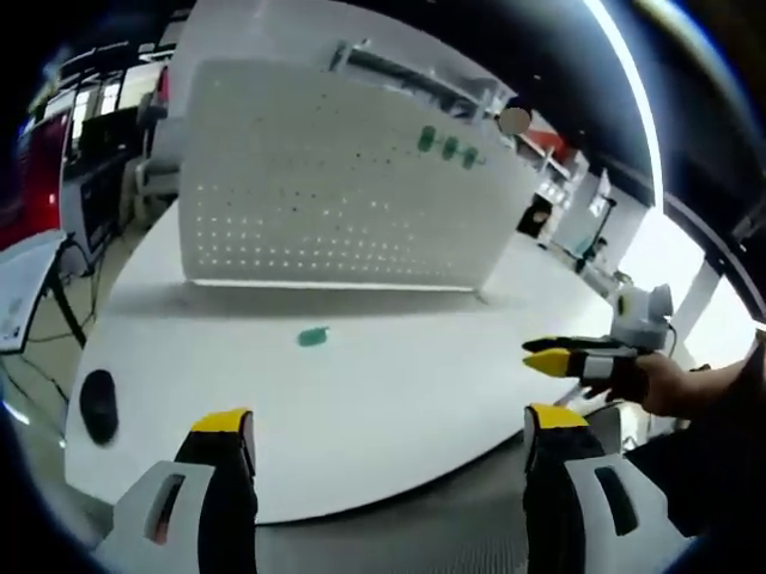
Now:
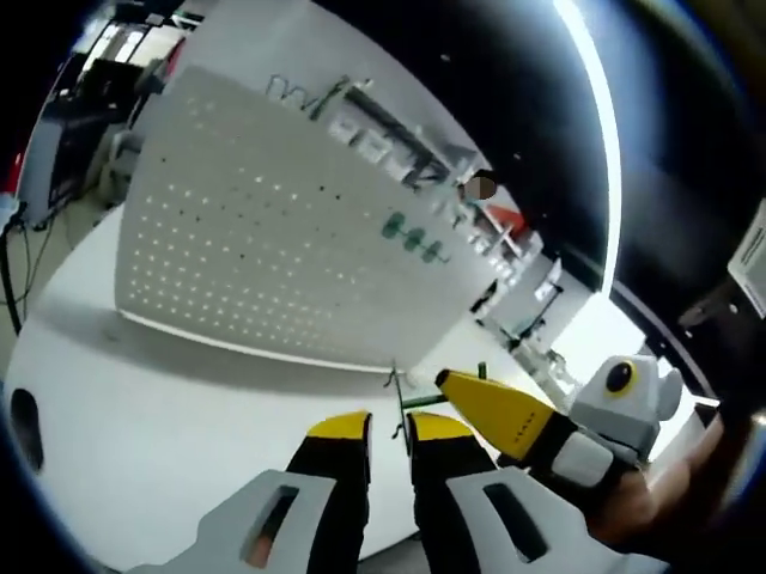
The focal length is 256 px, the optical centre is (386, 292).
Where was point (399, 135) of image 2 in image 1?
[416, 83]
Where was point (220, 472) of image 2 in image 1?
[305, 400]
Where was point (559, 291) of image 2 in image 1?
[612, 204]
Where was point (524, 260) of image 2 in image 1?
[574, 181]
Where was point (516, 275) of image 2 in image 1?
[569, 197]
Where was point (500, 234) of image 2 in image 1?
[544, 158]
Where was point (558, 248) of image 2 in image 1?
[602, 162]
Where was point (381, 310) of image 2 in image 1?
[437, 227]
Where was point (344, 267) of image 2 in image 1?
[390, 194]
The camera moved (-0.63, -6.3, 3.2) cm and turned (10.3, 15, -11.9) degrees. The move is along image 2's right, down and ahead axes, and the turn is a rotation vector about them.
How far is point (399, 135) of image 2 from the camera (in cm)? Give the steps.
Same point in image 1: (416, 83)
Lens distortion: too large to triangulate
Estimated depth ≈ 246.2 cm
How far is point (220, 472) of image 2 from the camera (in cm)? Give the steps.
Same point in image 1: (305, 400)
Lens distortion: too large to triangulate
Estimated depth ≈ 20.3 cm
